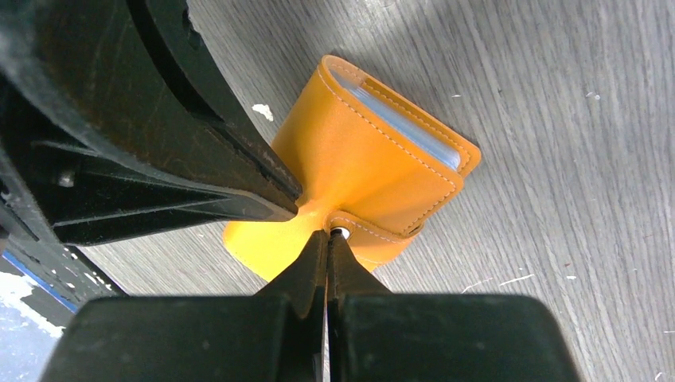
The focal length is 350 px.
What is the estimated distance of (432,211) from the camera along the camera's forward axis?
5.31 inches

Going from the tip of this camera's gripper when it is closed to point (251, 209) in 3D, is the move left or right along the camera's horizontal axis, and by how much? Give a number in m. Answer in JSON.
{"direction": "left", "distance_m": 0.026}

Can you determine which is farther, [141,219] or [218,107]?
[141,219]

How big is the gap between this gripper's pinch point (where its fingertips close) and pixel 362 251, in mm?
17

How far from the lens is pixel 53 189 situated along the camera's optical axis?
0.078 m

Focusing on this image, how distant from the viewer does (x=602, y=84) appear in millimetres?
121

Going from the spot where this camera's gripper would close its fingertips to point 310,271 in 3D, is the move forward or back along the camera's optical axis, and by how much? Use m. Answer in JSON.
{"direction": "back", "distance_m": 0.056}

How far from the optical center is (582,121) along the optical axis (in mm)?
129

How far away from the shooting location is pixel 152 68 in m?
0.063

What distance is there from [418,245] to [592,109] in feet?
0.309

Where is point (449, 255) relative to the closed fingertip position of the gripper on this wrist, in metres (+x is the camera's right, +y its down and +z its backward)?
(0.063, 0.013, -0.029)

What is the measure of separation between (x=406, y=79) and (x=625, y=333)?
182 mm

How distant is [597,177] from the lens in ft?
0.458

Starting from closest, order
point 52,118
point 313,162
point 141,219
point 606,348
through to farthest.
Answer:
1. point 52,118
2. point 141,219
3. point 313,162
4. point 606,348

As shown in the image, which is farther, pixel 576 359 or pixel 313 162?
pixel 576 359

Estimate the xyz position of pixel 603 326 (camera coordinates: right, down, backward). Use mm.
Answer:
(146, 71, -184)

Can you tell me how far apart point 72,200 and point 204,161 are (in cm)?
3.8

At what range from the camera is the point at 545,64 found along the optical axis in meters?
0.121

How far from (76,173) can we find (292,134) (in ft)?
0.241

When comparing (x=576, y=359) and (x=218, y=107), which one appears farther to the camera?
(x=576, y=359)

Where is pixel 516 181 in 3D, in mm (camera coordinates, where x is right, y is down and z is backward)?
(79, -6, -148)

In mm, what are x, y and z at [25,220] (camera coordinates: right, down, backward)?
(-71, 6, -78)

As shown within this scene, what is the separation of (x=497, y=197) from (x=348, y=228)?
7.0 cm

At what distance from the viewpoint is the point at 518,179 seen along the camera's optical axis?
0.147m

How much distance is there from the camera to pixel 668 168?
0.132 m

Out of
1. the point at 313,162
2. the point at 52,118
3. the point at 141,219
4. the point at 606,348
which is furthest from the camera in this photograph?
the point at 606,348
